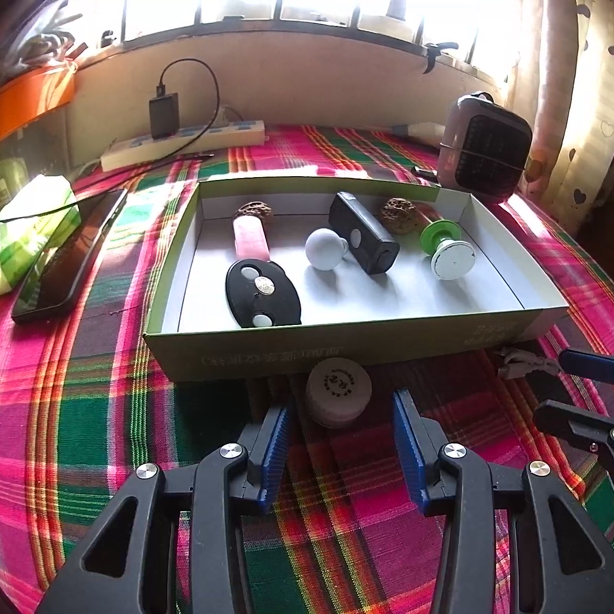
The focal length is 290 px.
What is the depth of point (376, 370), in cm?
14.4
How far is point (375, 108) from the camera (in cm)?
45.7
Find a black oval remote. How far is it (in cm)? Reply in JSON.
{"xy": [261, 297], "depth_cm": 13.5}
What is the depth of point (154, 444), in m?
0.10
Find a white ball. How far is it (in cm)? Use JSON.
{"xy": [324, 246], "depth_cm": 16.8}
